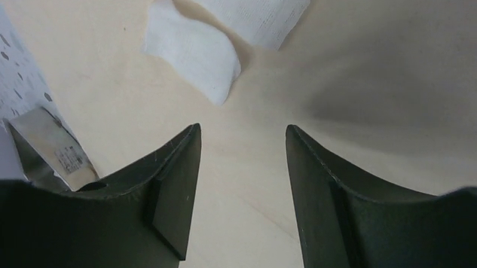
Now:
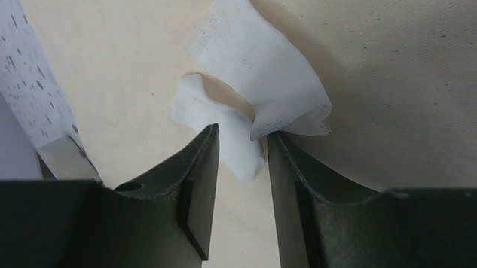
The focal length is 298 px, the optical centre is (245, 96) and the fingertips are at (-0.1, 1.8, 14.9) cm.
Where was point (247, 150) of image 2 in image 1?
[222, 67]
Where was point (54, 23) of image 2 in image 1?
out of view
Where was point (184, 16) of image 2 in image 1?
out of view
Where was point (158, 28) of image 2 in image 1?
out of view
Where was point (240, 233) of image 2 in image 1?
[221, 162]
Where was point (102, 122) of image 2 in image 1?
[76, 77]
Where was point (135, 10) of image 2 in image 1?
out of view
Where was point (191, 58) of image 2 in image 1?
out of view
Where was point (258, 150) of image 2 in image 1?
[233, 62]
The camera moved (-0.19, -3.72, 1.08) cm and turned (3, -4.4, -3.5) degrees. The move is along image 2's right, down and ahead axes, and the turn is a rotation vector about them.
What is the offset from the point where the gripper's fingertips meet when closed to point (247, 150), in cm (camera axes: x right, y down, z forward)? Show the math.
Same point in image 1: (222, 67)
Lens distortion: small
Corrected for the turn = (222, 67) rotated by (-3, 4.4, 3.5) degrees = (246, 82)
Parallax in y = 82 - 150 = -68 px
Pixels from centre = 82 - 96 = -14 px
Depth = (focal length · move down - pixels from centre · move ahead) / parallax = (298 · (-3.72) - (-14) · 1.08) / (-68) = (-1108.56 - (-15.12)) / (-68) = -1093.44 / (-68) = 16.1 cm
Right of the camera = (x - centre x) · depth / focal length = (247 - 245) · 16.1 / 298 = 0.1 cm
Down from the camera = (y - centre y) · depth / focal length = (150 - 96) · 16.1 / 298 = 2.9 cm
From the fingertips = (right, down, depth) - fingertips = (0.1, 2.9, 16.1) - (-0.1, 1.8, 14.9) = (0.2, 1.1, 1.2) cm
If I closed now, would that point be between the fingertips? maybe
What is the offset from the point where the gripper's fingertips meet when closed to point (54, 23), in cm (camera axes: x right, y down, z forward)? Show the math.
Same point in image 1: out of view, so can't triangulate
Depth ≈ 26.3 cm
Right of the camera ≈ -17.1 cm
Down from the camera ≈ -6.5 cm
From the fingertips = (right, down, depth) - fingertips = (-17.1, -6.5, 26.3) - (-0.1, 1.8, 14.9) = (-17.0, -8.3, 11.4) cm
If I closed now, would that point be between the fingertips? no
